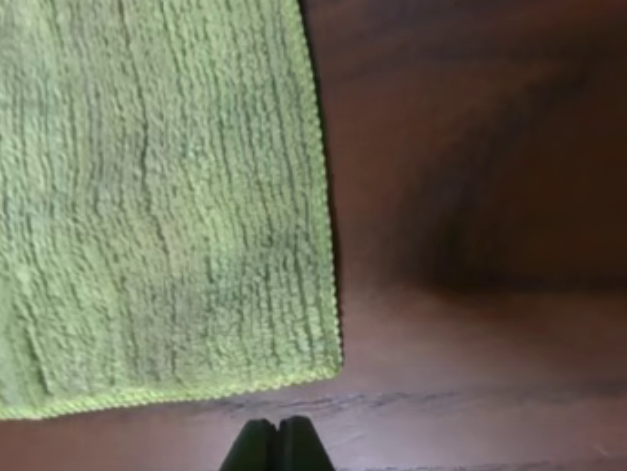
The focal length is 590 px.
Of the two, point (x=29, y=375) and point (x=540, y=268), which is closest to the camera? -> point (x=540, y=268)
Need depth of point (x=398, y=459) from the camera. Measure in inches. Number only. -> 5.7
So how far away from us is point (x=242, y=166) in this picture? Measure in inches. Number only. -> 5.9
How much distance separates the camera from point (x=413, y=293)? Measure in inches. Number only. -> 5.6
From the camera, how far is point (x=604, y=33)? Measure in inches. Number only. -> 5.1
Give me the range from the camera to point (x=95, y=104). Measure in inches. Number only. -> 6.4
